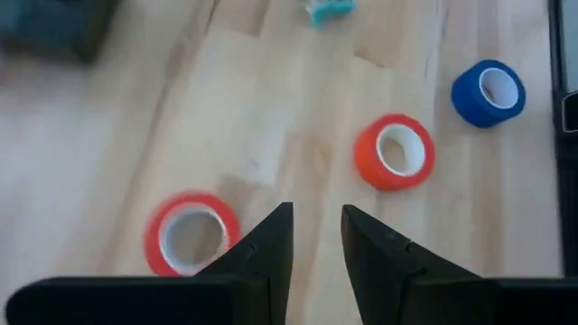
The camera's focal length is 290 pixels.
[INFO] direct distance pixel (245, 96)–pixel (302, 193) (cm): 9.4
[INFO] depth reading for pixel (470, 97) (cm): 26.7
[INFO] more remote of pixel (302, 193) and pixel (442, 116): pixel (442, 116)
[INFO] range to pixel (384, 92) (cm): 27.3
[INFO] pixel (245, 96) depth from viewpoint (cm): 24.4
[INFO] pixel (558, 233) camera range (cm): 27.3
